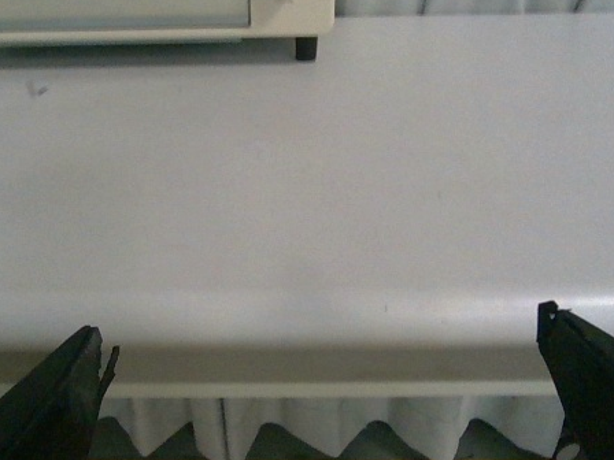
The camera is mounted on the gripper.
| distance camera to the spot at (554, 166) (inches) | 13 |
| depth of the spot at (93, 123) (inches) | 14 |
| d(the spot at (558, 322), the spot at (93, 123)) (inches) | 13 |
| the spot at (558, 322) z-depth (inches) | 4 |
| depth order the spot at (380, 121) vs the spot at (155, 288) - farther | spot at (380, 121) |
